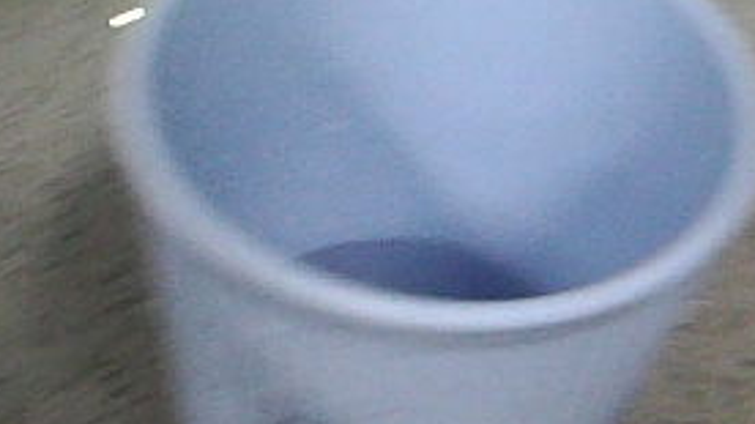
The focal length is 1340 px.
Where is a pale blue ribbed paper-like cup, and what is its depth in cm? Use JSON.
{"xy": [444, 143], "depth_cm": 22.4}
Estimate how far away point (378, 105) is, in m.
0.220
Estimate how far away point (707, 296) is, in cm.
29.9
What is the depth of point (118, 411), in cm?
25.4
